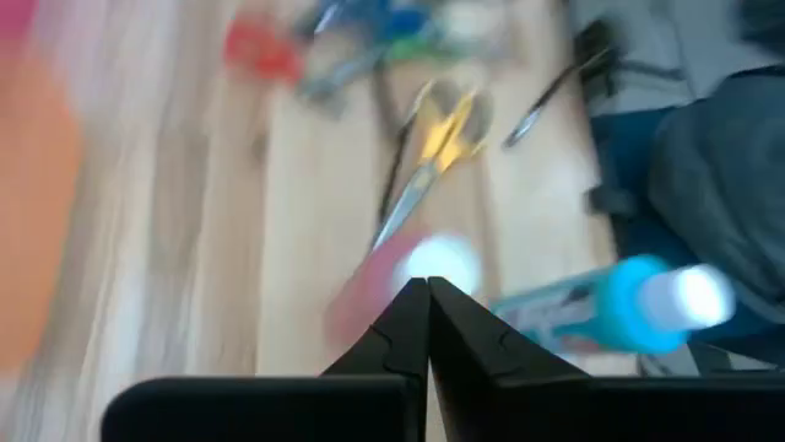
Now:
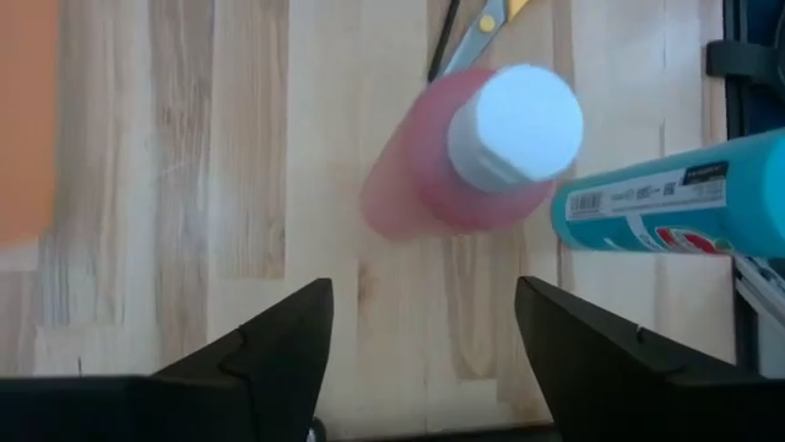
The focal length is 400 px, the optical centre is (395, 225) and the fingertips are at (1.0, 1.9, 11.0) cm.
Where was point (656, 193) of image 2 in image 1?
[555, 307]
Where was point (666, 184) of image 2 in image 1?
[560, 301]
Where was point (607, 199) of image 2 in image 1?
[524, 313]
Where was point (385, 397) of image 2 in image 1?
out of view
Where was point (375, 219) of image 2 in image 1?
[333, 336]
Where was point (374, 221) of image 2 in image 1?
[332, 337]
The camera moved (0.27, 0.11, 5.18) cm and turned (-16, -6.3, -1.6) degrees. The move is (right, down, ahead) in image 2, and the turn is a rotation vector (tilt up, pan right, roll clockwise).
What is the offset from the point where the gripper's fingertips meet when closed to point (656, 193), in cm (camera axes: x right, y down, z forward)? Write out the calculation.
In image 1: (555, 307)
Lens distortion: small
Without the rotation = (555, 307) rotated by (16, 6.3, 1.6) degrees = (604, 200)
Disparity in x = 604 − 656 = -52 px
Pixels from centre = 604 − 395 = 209 px
Depth = (focal length × move right − pixels from centre × move ahead) / disparity = (400 × 0.27 − 209 × 5.18) / (-52) = (108 − 1082.62) / (-52) = -974.62 / (-52) = 18.7 cm
Right of the camera ≈ 12.4 cm
Down from the camera ≈ -1.5 cm
Offset = (right, down, depth) − fingertips = (12.4, -1.5, 18.7) − (1.0, 1.9, 11.0) = (11.4, -3.4, 7.7) cm
Between the fingers? no
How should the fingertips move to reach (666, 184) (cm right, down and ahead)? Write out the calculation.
In image 1: (560, 301)
Lens distortion: small
Without the rotation = (560, 301) rotated by (16, 6.3, 1.6) degrees = (610, 195)
Disparity in x = 610 − 666 = -56 px
Pixels from centre = 610 − 395 = 215 px
Depth = (focal length × move right − pixels from centre × move ahead) / disparity = (400 × 0.27 − 215 × 5.18) / (-56) = (108 − 1113.7) / (-56) = -1005.7 / (-56) = 18.0 cm
Right of the camera ≈ 12.4 cm
Down from the camera ≈ -1.9 cm
Offset = (right, down, depth) − fingertips = (12.4, -1.9, 18.0) − (1.0, 1.9, 11.0) = (11.4, -3.8, 7.0) cm
Between the fingers? no
